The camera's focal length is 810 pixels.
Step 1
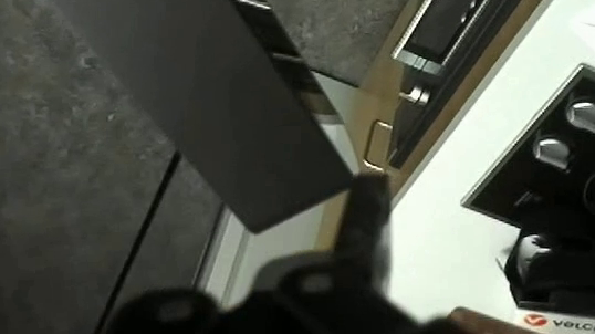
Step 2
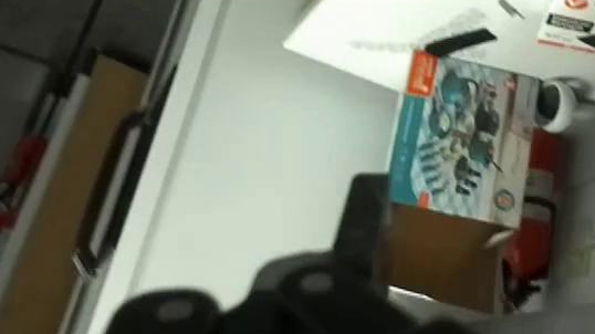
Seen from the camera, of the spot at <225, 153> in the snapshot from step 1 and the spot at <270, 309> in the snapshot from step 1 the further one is the spot at <225, 153> in the snapshot from step 1.
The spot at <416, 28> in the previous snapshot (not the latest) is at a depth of 4.1 feet.
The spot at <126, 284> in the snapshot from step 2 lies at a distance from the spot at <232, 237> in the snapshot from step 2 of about 0.6 feet.
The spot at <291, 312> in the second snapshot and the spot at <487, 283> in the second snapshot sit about 3.9 feet from each other.
